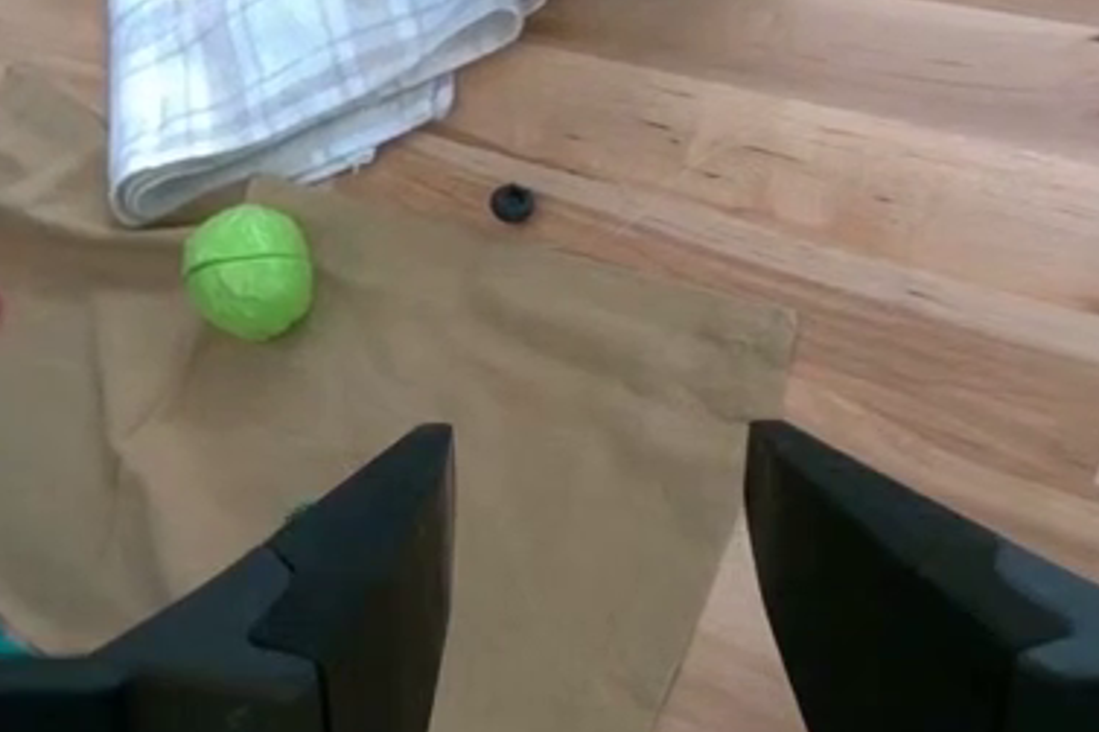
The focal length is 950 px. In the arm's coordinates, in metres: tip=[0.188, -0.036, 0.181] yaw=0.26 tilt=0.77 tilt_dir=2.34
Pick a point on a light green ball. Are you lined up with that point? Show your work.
Light green ball: at (249, 272)
Where the gripper would land, going straight down: (843, 537)
Offset right in the picture ~ -0.198 m
Offset up in the picture ~ 0.097 m
Picture right, in the arm's axes = (cos(yaw), sin(yaw)) = (cos(0.26), sin(0.26)) = (0.966, 0.257)
Picture up, in the arm's axes = (-sin(yaw), cos(yaw)) = (-0.257, 0.966)
Move = offset right * picture right + offset up * picture up = -0.198 * (0.966, 0.257) + 0.097 * (-0.257, 0.966) = (-0.216, 0.043) m
New position = tip + move = (0.188, -0.036) + (-0.216, 0.043) = (-0.028, 0.007) m
Length of the move = sqrt((-0.216)**2 + 0.043**2) = 0.220 m
Lined up (within 0.02 m)? 0.220 >= 0.02, so no
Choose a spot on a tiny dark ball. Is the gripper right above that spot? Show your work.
Tiny dark ball: at (514, 199)
Where the gripper would land, going straight down: (843, 537)
Offset right in the picture ~ -0.106 m
Offset up in the picture ~ 0.124 m
Picture right, in the arm's axes = (cos(yaw), sin(yaw)) = (cos(0.26), sin(0.26)) = (0.966, 0.257)
Picture up, in the arm's axes = (-sin(yaw), cos(yaw)) = (-0.257, 0.966)
Move = offset right * picture right + offset up * picture up = -0.106 * (0.966, 0.257) + 0.124 * (-0.257, 0.966) = (-0.134, 0.093) m
New position = tip + move = (0.188, -0.036) + (-0.134, 0.093) = (0.054, 0.057) m
Length of the move = sqrt((-0.134)**2 + 0.093**2) = 0.163 m
Lined up (within 0.02 m)? 0.163 >= 0.02, so no
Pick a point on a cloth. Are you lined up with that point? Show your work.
Cloth: at (287, 59)
Where the gripper would land, going straight down: (843, 537)
Offset right in the picture ~ -0.199 m
Offset up in the picture ~ 0.195 m
Picture right, in the arm's axes = (cos(yaw), sin(yaw)) = (cos(0.26), sin(0.26)) = (0.966, 0.257)
Picture up, in the arm's axes = (-sin(yaw), cos(yaw)) = (-0.257, 0.966)
Move = offset right * picture right + offset up * picture up = -0.199 * (0.966, 0.257) + 0.195 * (-0.257, 0.966) = (-0.242, 0.137) m
New position = tip + move = (0.188, -0.036) + (-0.242, 0.137) = (-0.054, 0.101) m
Length of the move = sqrt((-0.242)**2 + 0.137**2) = 0.278 m
Lined up (within 0.02 m)? 0.278 >= 0.02, so no
